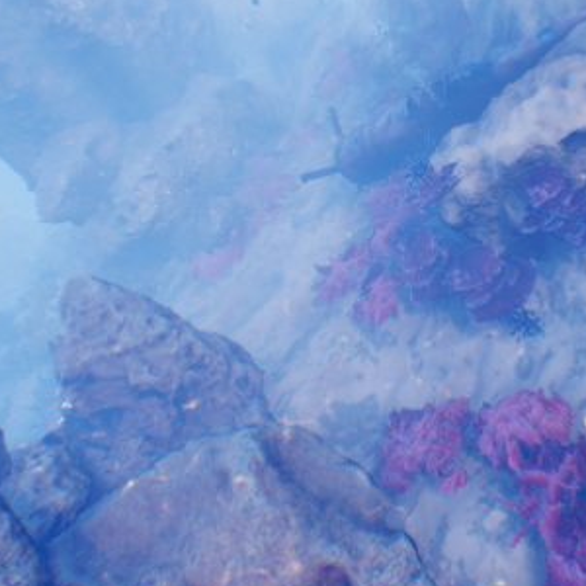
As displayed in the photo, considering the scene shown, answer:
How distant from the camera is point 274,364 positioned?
1384 cm

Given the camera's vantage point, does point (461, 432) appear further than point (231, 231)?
No

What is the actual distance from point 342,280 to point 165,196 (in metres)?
8.18

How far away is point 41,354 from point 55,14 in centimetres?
1089

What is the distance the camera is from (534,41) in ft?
34.8

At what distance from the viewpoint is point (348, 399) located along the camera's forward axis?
39.0ft

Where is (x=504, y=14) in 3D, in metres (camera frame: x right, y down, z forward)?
(4.22, -5.59, 11.33)

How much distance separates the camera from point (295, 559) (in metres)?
8.22

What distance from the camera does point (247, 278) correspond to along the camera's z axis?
1801cm

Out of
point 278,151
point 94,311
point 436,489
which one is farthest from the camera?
point 278,151

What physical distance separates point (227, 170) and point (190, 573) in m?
14.7

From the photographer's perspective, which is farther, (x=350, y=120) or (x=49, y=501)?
(x=350, y=120)

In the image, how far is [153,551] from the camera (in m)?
9.48

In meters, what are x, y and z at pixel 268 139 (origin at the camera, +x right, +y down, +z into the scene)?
(-0.83, -5.73, 23.07)

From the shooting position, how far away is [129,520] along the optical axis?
995cm

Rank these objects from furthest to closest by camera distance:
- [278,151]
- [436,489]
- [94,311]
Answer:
[278,151] → [94,311] → [436,489]

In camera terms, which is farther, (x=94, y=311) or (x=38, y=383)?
(x=38, y=383)

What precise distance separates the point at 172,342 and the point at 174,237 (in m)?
9.86

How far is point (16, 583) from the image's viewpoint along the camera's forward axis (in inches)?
269

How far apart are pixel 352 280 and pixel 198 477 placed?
569 centimetres

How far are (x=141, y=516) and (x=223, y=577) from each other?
199 cm

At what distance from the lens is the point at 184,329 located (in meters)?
12.3

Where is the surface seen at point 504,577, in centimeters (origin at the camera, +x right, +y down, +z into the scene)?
(245, 314, 741)
